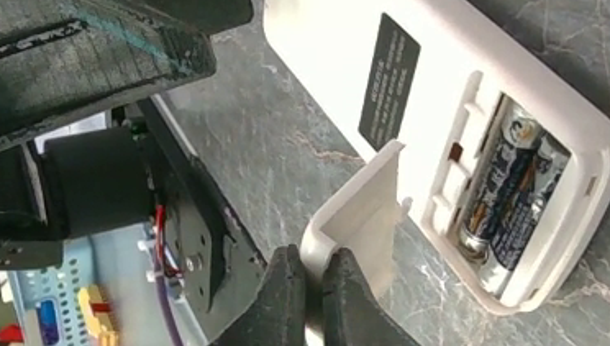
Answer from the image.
Operator: Using depth, how far is pixel (446, 110) from pixel (550, 317)? Roughly is fine.
Robot: About 57 mm.
Operator: Give me the direct distance from pixel (558, 218) to pixel (312, 48). Roughly is fine.
Robot: About 96 mm.
Operator: From the camera, how far is pixel (550, 317)? Roughly is fine.
Robot: About 169 mm.
